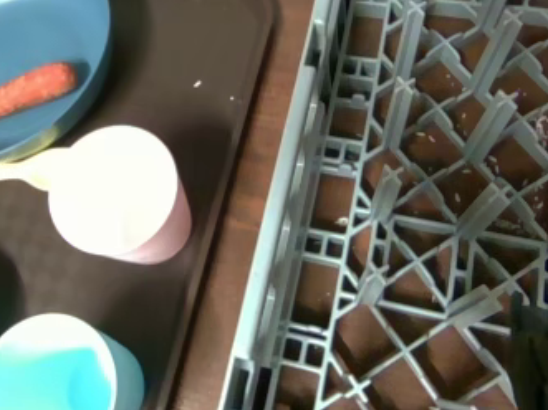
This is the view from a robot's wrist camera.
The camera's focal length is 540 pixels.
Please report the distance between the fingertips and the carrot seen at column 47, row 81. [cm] 35.3 cm
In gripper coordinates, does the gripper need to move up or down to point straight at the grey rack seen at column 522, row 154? down
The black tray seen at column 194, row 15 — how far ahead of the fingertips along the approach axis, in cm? 38.6 cm
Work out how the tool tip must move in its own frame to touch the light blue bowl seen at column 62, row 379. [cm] left: 10.8 cm, down: 19.5 cm, forward: 17.6 cm
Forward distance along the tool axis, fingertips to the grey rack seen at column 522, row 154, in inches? 10.0 in
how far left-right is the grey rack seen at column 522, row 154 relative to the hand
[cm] right: 19.1 cm
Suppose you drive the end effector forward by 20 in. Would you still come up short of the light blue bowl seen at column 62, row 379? no
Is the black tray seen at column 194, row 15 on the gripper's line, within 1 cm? no
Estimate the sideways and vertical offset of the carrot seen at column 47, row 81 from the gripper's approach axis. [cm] left: 14.2 cm, down: 4.4 cm
